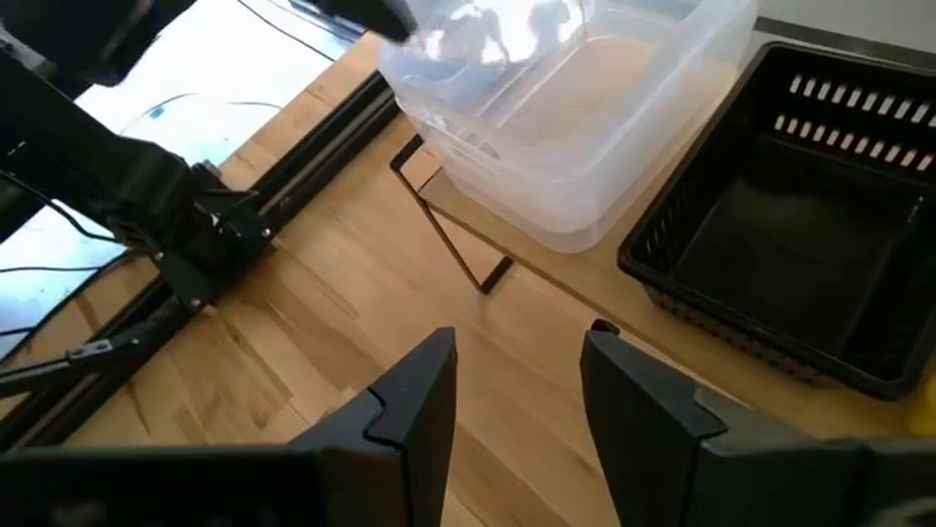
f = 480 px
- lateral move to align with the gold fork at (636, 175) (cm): not in frame
- fingertips to the black basket at (790, 264) (cm): 20.9
